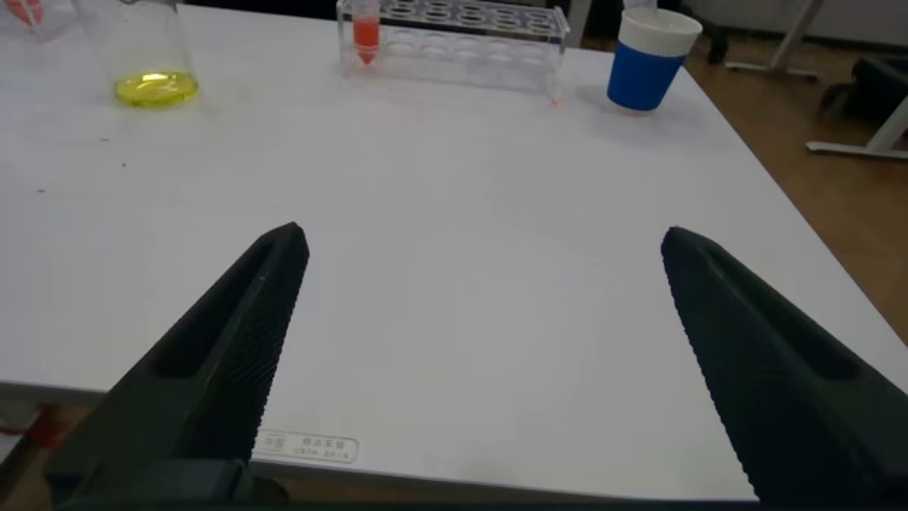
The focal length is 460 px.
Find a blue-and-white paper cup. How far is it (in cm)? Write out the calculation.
Pixel: (657, 36)
Endpoints: (616, 53), (680, 66)
Size in pixels = sqrt((680 - 616)**2 + (66 - 53)**2) = 65 px
Actual size ~ 6.4 cm
Depth = focal length * actual size / size in pixels = 460 * 6.4 / 65 = 45.3 cm
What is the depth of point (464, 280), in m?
0.301
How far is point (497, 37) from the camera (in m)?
0.584
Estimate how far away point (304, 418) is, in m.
0.225
